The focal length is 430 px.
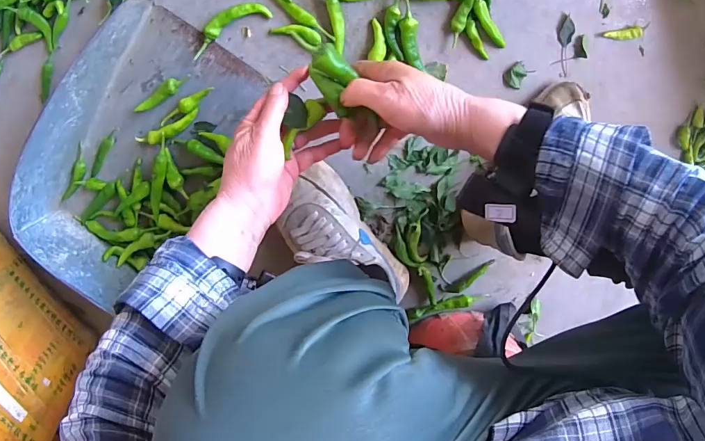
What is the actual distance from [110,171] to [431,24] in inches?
17.55

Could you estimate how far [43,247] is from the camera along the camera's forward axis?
0.43 meters

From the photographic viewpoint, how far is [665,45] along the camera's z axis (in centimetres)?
47.6

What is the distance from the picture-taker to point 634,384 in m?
0.26

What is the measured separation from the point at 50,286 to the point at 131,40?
1.383 feet

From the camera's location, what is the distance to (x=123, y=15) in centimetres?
37.7

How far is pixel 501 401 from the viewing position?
27.2 cm

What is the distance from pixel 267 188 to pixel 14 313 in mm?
477

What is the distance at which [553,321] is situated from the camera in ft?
2.17

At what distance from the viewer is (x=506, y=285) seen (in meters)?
0.62

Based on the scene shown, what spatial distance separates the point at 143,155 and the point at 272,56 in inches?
8.16

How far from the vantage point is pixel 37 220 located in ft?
1.46

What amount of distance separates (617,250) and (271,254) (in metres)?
0.41

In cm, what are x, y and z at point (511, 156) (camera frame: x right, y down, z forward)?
(11.7, -4.7, 29.6)

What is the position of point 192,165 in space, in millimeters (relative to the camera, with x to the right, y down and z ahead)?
(-198, -68, 498)

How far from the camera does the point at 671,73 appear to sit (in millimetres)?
497

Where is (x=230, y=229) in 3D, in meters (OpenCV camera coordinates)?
(-0.096, 0.007, 0.325)

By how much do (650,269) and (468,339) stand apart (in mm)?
352
